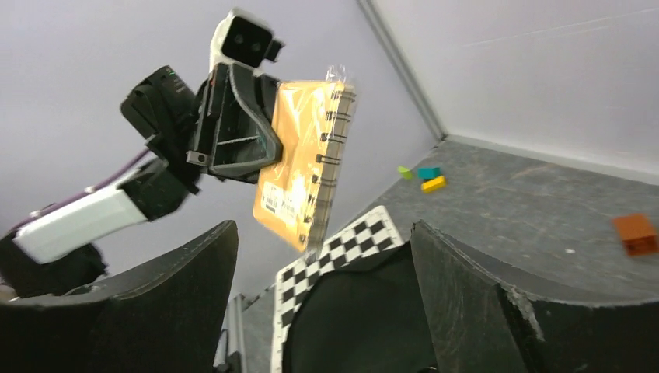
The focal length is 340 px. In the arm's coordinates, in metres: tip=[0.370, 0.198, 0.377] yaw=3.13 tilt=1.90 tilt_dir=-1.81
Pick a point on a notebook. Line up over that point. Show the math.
Notebook: pixel (305, 171)
Spot straight below the gripper: below the picture
Offset right in the picture ≈ -0.014 m
Offset up in the picture ≈ 0.068 m
Picture right, in the arm's axes = (cos(yaw), sin(yaw)) = (cos(3.13), sin(3.13)) = (-1.000, 0.012)
Picture up, in the arm's axes = (-sin(yaw), cos(yaw)) = (-0.012, -1.000)
Move = offset right × picture right + offset up × picture up = -0.014 × (-1.000, 0.012) + 0.068 × (-0.012, -1.000) = (0.013, -0.068) m
Goal = tip + move = (0.370, 0.198) + (0.013, -0.068) = (0.383, 0.130) m
Length of the move = √(0.013² + (-0.068)²) = 0.069 m
Lined up before moving (within 0.02 m)? 0.069 ≥ 0.02, so no
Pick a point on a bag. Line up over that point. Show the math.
Bag: pixel (359, 322)
Spot straight below the gripper: below the picture
Offset right in the picture ≈ -0.122 m
Offset up in the picture ≈ 0.197 m
Picture right, in the arm's axes = (cos(yaw), sin(yaw)) = (cos(3.13), sin(3.13)) = (-1.000, 0.012)
Picture up, in the arm's axes = (-sin(yaw), cos(yaw)) = (-0.012, -1.000)
Move = offset right × picture right + offset up × picture up = -0.122 × (-1.000, 0.012) + 0.197 × (-0.012, -1.000) = (0.120, -0.198) m
Goal = tip + move = (0.370, 0.198) + (0.120, -0.198) = (0.490, 0.000) m
Length of the move = √(0.120² + (-0.198)²) = 0.232 m
Lined up before moving (within 0.02 m)? 0.232 ≥ 0.02, so no
